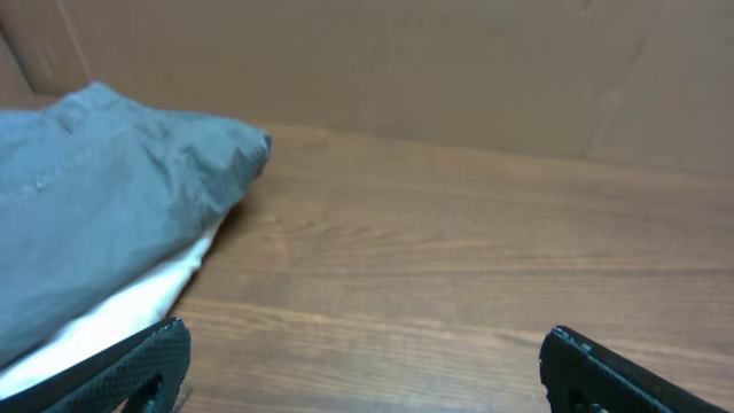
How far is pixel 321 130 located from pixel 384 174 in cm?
16.1

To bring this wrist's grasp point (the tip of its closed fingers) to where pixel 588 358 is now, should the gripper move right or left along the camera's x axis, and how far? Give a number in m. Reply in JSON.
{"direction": "right", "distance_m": 0.046}

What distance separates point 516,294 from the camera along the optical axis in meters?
0.35

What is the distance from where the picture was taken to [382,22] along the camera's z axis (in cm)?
51.7

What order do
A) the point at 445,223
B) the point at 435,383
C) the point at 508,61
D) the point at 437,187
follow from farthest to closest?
the point at 508,61
the point at 437,187
the point at 445,223
the point at 435,383

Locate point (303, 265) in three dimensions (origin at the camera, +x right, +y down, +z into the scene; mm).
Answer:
(-61, 54, 350)

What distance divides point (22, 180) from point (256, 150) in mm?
185

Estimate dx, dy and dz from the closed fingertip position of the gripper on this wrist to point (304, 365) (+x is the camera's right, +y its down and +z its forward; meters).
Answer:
(-0.045, 0.080, 0.173)

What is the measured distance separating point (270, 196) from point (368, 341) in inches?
8.65

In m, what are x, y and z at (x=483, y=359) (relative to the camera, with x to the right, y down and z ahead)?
(0.090, 0.118, 0.289)

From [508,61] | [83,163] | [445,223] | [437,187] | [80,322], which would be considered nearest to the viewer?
[80,322]

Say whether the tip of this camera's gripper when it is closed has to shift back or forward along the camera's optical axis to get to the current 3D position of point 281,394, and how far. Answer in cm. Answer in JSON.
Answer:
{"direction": "forward", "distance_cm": 15.4}

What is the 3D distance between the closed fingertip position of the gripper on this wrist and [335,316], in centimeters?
22.0

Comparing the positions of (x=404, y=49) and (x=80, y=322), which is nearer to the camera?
(x=80, y=322)

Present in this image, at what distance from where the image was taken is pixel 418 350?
0.29 m

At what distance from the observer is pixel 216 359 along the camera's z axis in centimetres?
26.4

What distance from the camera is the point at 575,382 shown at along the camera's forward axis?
0.265 feet

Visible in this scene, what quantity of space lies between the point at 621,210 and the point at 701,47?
26.4 cm

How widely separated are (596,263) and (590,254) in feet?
0.05

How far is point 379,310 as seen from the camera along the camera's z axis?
1.039ft

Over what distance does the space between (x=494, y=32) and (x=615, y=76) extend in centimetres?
19.8

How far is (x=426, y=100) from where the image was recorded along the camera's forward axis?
0.58 meters

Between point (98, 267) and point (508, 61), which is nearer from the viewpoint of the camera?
point (98, 267)

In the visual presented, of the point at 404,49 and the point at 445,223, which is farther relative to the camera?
the point at 404,49

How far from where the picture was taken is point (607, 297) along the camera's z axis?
36.1cm

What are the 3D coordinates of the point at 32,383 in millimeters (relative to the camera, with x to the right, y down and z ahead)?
(-189, 99, 208)

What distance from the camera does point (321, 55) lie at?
0.55m
